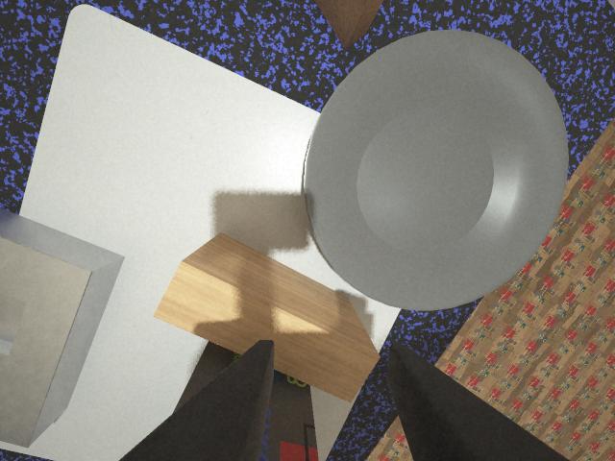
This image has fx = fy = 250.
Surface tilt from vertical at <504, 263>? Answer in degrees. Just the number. 63
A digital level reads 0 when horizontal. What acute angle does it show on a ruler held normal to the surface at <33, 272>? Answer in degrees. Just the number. 90
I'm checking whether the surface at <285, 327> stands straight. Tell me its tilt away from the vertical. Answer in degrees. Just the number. 90
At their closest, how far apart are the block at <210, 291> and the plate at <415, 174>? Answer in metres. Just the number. 0.014
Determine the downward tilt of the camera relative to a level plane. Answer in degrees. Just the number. 79
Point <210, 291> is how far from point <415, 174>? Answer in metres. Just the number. 0.170
